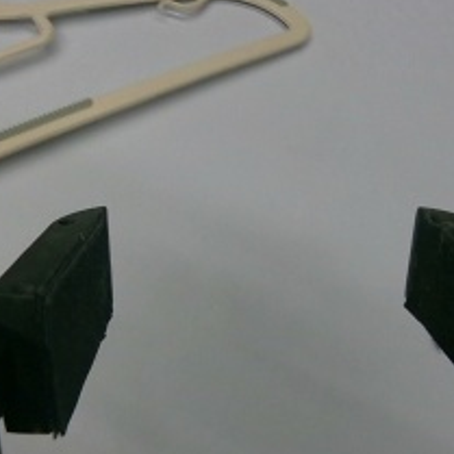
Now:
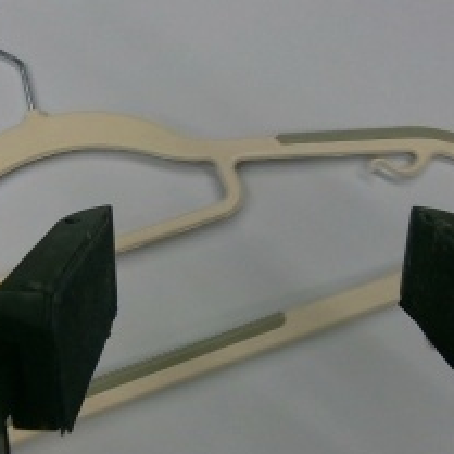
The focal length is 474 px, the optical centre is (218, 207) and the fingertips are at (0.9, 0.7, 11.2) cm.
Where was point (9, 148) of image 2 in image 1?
out of view
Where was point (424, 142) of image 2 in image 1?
out of view
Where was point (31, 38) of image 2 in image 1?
out of view
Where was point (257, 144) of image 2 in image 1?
[66, 0]
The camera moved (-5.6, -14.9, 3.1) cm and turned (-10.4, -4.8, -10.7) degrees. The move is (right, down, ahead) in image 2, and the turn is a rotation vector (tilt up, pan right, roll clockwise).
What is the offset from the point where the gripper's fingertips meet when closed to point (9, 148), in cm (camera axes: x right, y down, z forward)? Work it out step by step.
Same point in image 1: out of view, so can't triangulate
Estimated depth ≈ 21.1 cm
Right of the camera = (x - centre x) × depth / focal length = (9 - 218) × 21.1 / 474 = -9.3 cm
Down from the camera = (y - centre y) × depth / focal length = (148 - 207) × 21.1 / 474 = -2.6 cm
From the fingertips = (right, down, depth) - fingertips = (-9.3, -2.6, 21.1) - (0.9, 0.7, 11.2) = (-10.2, -3.3, 9.9) cm
Is that point where the fingertips would close? no
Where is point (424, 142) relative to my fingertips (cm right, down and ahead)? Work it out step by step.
Same point in image 1: out of view, so can't triangulate
Estimated depth ≈ 22.6 cm
Right of the camera = (x - centre x) × depth / focal length = (424 - 218) × 22.6 / 474 = 9.8 cm
Down from the camera = (y - centre y) × depth / focal length = (142 - 207) × 22.6 / 474 = -3.1 cm
From the fingertips = (right, down, depth) - fingertips = (9.8, -3.1, 22.6) - (0.9, 0.7, 11.2) = (8.9, -3.8, 11.4) cm
Is that point where the fingertips would close? no
